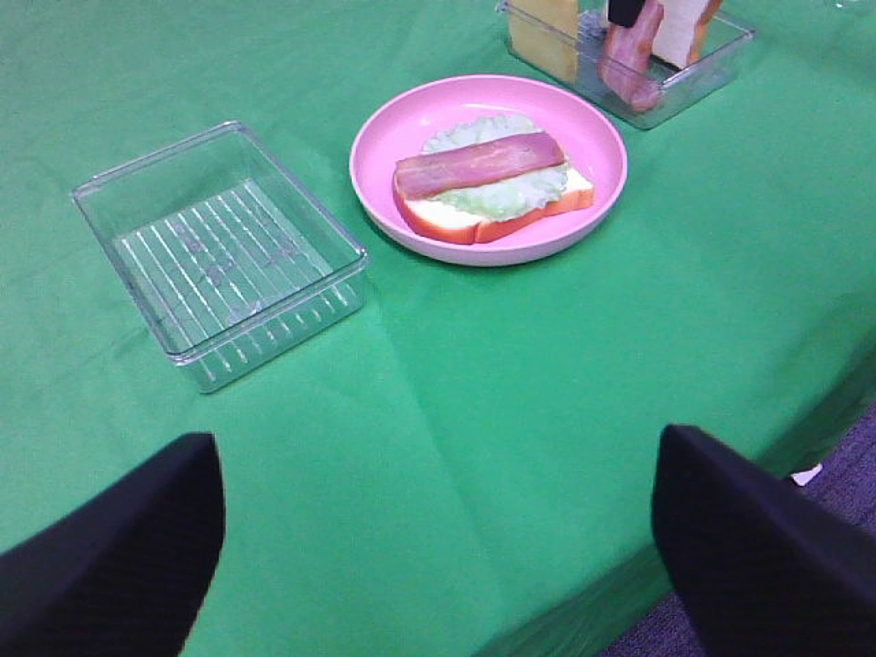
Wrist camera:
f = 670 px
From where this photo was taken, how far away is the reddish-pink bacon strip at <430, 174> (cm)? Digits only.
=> 50.8
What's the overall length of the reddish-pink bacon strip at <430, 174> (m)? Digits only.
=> 0.127
